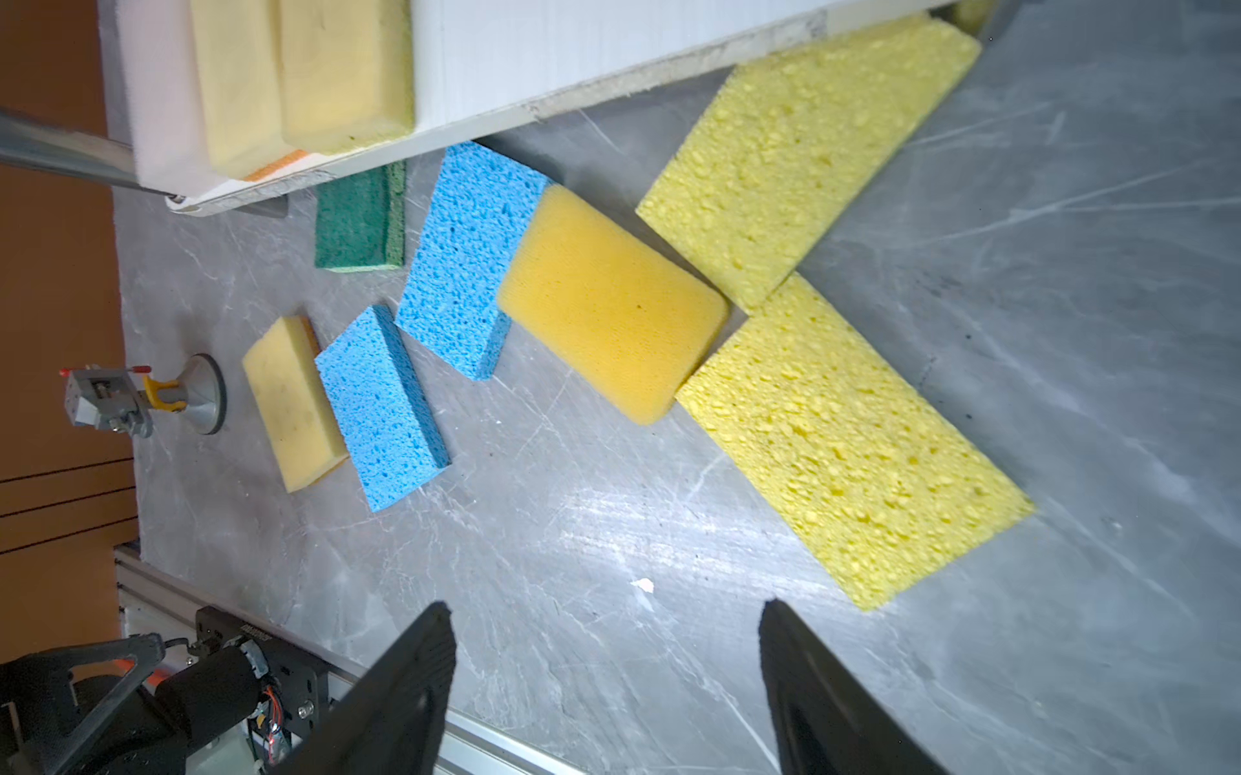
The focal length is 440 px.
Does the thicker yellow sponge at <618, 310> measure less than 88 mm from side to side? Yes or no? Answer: Yes.
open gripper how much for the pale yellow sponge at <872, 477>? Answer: I'd say 73 mm.
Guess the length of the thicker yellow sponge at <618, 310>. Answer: I'd put the thicker yellow sponge at <618, 310> at 111 mm.
